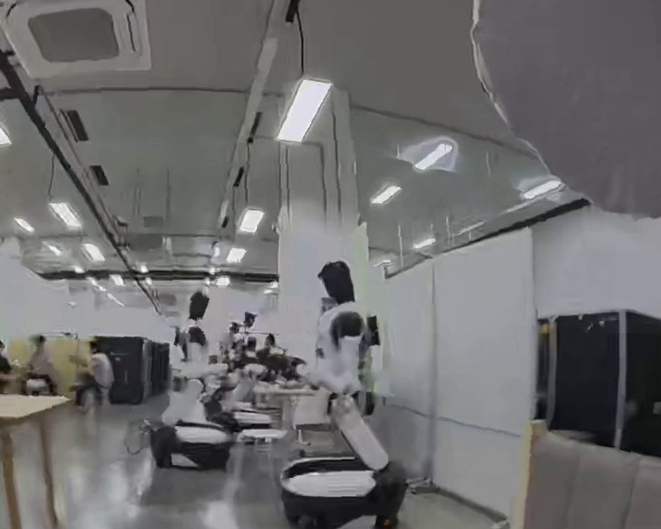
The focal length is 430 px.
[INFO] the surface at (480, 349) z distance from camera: 9.2 ft
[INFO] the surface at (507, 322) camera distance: 8.5 ft
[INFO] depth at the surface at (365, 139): 25.7 ft
